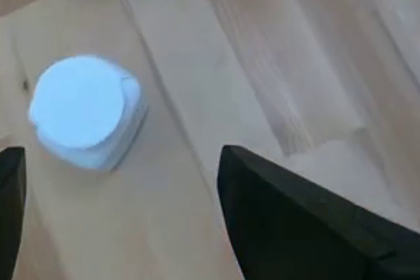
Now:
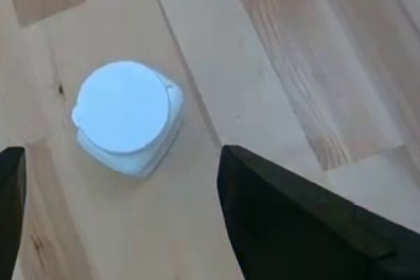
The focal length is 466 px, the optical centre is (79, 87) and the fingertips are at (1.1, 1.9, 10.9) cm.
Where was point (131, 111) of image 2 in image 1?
[87, 106]
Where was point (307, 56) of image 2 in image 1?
[267, 40]
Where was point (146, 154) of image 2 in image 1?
[107, 148]
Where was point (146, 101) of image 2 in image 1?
[102, 94]
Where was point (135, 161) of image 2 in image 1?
[96, 156]
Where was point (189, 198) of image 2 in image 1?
[155, 191]
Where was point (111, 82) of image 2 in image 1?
[67, 77]
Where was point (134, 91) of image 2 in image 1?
[89, 85]
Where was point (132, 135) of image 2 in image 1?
[90, 130]
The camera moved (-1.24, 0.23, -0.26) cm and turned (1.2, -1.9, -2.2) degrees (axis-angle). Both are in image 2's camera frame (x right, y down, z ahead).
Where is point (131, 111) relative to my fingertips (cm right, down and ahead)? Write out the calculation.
In image 1: (87, 106)
Lens distortion: small
Without the rotation = (87, 106) rotated by (-1.2, 1.9, 2.2) degrees = (102, 116)
Disparity in x = 102 - 131 = -29 px
Pixels from centre = 102 - 79 = 23 px
Depth = (focal length * move right - pixels from centre * move ahead) / disparity = (466 * (-1.24) - 23 * (-0.26)) / (-29) = (-577.84 - (-5.98)) / (-29) = -571.86 / (-29) = 19.7 cm
Right of the camera = (x - centre x) * depth / focal length = (131 - 79) * 19.7 / 466 = 2.2 cm
Down from the camera = (y - centre y) * depth / focal length = (111 - 87) * 19.7 / 466 = 1.0 cm
From the fingertips = (right, down, depth) - fingertips = (2.2, 1.0, 19.7) - (1.1, 1.9, 10.9) = (1.1, -0.9, 8.8) cm
Between the fingers? no
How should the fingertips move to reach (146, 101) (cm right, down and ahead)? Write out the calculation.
In image 1: (102, 94)
Lens distortion: small
Without the rotation = (102, 94) rotated by (-1.2, 1.9, 2.2) degrees = (117, 105)
Disparity in x = 117 - 146 = -29 px
Pixels from centre = 117 - 79 = 38 px
Depth = (focal length * move right - pixels from centre * move ahead) / disparity = (466 * (-1.24) - 38 * (-0.26)) / (-29) = (-577.84 - (-9.88)) / (-29) = -567.96 / (-29) = 19.6 cm
Right of the camera = (x - centre x) * depth / focal length = (146 - 79) * 19.6 / 466 = 2.8 cm
Down from the camera = (y - centre y) * depth / focal length = (101 - 87) * 19.6 / 466 = 0.6 cm
From the fingertips = (right, down, depth) - fingertips = (2.8, 0.6, 19.6) - (1.1, 1.9, 10.9) = (1.7, -1.3, 8.7) cm
Between the fingers? no
